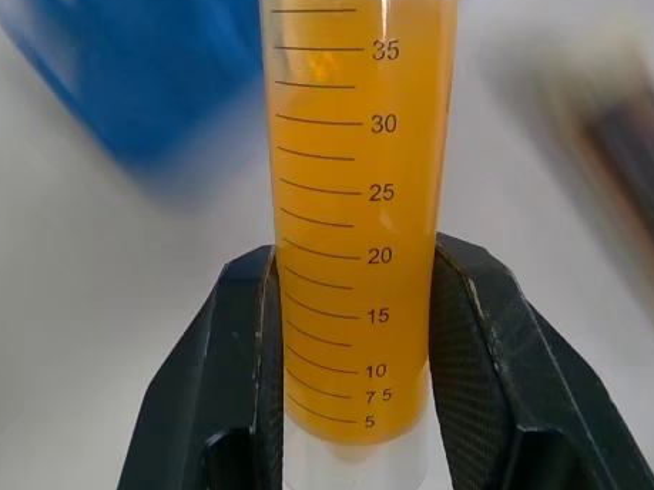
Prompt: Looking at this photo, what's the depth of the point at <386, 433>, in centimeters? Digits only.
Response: 10.2

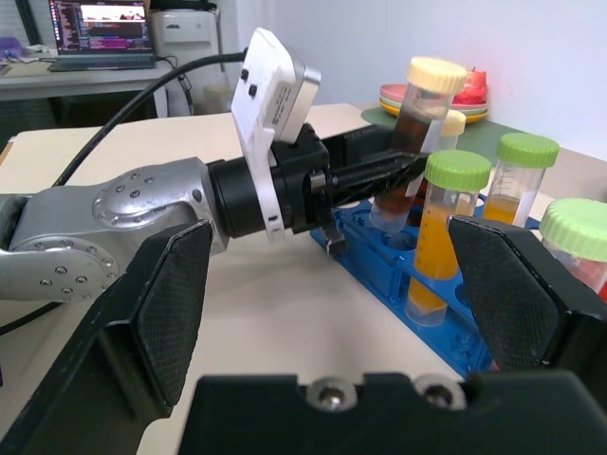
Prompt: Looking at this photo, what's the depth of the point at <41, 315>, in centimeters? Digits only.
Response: 26.4

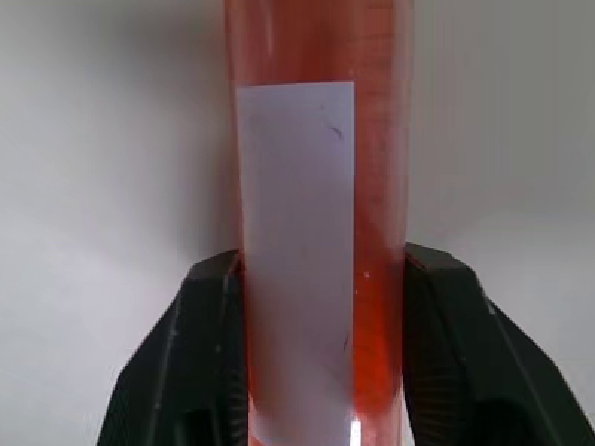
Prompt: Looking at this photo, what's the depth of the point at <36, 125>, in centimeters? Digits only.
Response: 9.5

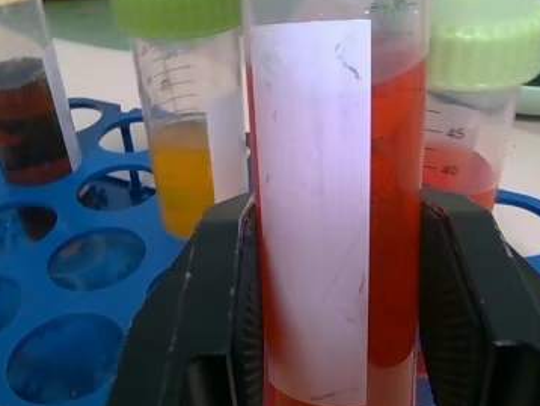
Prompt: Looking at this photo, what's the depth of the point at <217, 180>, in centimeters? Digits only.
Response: 16.5

